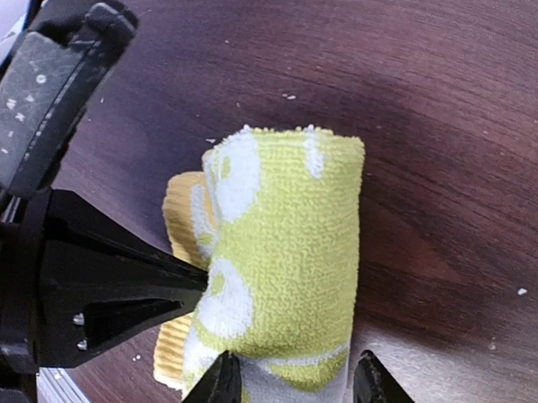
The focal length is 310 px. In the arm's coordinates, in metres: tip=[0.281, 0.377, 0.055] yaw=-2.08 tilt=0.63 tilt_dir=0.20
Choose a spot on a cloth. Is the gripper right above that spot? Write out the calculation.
Cloth: at (266, 219)
Spot straight below the gripper: (295, 366)
Gap right in the image ≈ 0.001 m
Gap up in the image ≈ 0.049 m
Image right, in the arm's axes = (cos(yaw), sin(yaw)) = (cos(-2.08), sin(-2.08)) = (-0.487, -0.873)
Image up, in the arm's axes = (-sin(yaw), cos(yaw)) = (0.873, -0.487)
Move = gap right × image right + gap up × image up = 0.001 × (-0.487, -0.873) + 0.049 × (0.873, -0.487) = (0.042, -0.025) m
Goal = tip + move = (0.281, 0.377) + (0.042, -0.025) = (0.323, 0.352) m
Length of the move = √(0.042² + (-0.025)²) = 0.049 m
Lined up (within 0.02 m)? 0.049 ≥ 0.02, so no
